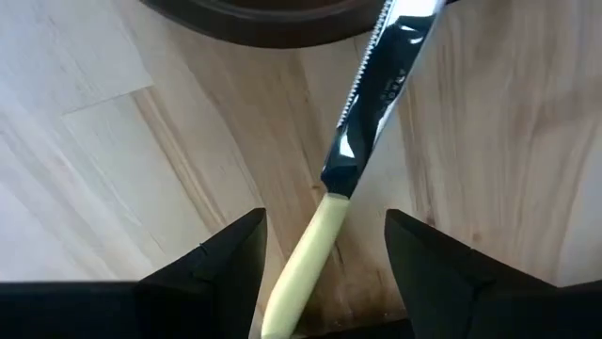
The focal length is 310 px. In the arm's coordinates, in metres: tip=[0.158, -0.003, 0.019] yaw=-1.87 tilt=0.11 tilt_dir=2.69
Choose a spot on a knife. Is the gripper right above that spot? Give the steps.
Knife: at (377, 85)
Spot straight below the gripper: (328, 199)
Offset right in the image ≈ 0.014 m
Offset up in the image ≈ 0.046 m
Image right, in the arm's axes = (cos(yaw), sin(yaw)) = (cos(-1.87), sin(-1.87)) = (-0.295, -0.956)
Image up, in the arm's axes = (-sin(yaw), cos(yaw)) = (0.956, -0.295)
Move = offset right × image right + offset up × image up = 0.014 × (-0.295, -0.956) + 0.046 × (0.956, -0.295) = (0.040, -0.027) m
New position = tip + move = (0.158, -0.003) + (0.040, -0.027) = (0.198, -0.030) m
Length of the move = √(0.040² + (-0.027)²) = 0.048 m
Lined up (within 0.02 m)? 0.048 ≥ 0.02, so no
